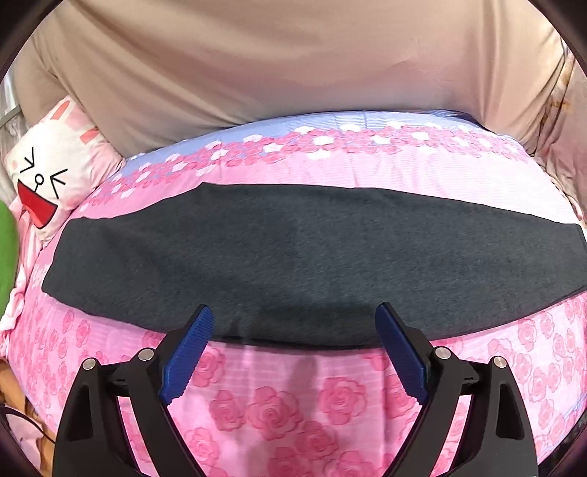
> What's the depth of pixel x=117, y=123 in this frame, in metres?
It's 0.403 m away.
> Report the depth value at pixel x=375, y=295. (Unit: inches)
Approximately 6.5 in.
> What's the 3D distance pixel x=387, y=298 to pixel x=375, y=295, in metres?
It's about 0.010 m.
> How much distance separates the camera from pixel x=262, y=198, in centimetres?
Close to 25.7 cm.
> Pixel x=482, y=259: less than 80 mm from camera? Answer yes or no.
No.
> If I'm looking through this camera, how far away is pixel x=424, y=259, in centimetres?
Estimated at 17.8 cm.
